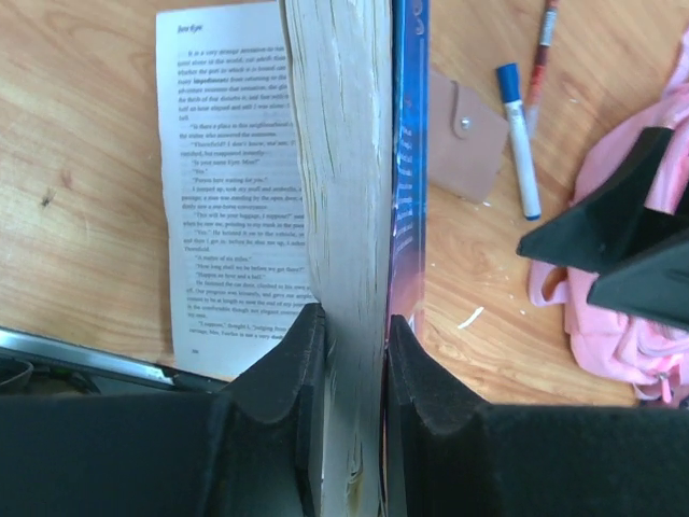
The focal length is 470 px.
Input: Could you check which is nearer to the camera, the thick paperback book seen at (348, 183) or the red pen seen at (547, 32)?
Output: The thick paperback book
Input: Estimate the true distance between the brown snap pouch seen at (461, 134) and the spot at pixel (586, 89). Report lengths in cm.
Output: 19.5 cm
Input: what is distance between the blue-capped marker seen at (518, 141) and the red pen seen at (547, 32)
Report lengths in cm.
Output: 10.3 cm
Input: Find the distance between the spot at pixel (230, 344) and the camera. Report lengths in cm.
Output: 31.4 cm
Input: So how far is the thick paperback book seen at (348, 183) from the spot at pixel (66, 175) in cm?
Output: 22.3 cm
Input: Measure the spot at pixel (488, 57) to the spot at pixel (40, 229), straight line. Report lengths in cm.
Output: 35.8 cm
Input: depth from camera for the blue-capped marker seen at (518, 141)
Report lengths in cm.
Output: 41.4 cm
